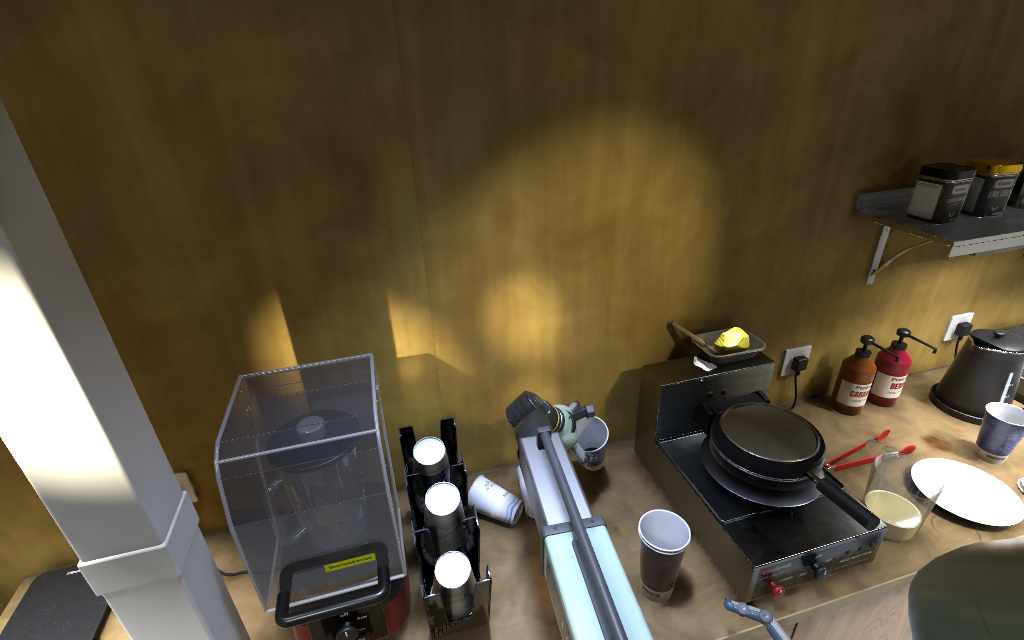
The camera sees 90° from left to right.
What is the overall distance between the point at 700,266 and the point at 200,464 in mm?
1163

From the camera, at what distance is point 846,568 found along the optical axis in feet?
3.241

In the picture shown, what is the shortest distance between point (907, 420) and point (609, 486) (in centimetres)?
86.9

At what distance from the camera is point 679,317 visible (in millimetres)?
1228

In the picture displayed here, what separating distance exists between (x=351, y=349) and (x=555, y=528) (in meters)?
0.565

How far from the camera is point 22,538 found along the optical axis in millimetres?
1019

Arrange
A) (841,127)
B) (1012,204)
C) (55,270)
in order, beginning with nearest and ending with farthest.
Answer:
(55,270) < (841,127) < (1012,204)

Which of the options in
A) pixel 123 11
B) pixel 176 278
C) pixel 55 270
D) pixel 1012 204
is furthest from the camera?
pixel 1012 204

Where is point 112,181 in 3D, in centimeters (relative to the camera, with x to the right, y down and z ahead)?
(-62.2, -21.6, 79.6)

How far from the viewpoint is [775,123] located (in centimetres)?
106.6

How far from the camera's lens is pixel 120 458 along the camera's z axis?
0.565m

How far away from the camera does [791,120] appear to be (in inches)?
42.26

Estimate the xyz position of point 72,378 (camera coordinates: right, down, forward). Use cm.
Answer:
(-43.9, 5.8, 51.1)

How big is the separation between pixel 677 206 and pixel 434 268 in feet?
1.745

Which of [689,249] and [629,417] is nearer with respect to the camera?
[689,249]

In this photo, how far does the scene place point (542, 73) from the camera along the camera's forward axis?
2.946ft

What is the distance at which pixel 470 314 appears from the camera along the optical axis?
1.070 metres

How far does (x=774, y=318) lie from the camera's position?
1.315m

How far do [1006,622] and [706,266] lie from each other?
3.709 ft

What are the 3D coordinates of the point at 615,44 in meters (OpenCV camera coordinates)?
(0.184, -0.490, 0.910)

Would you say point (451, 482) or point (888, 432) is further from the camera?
point (888, 432)

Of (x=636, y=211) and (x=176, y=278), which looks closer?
(x=176, y=278)

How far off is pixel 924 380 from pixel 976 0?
3.336ft
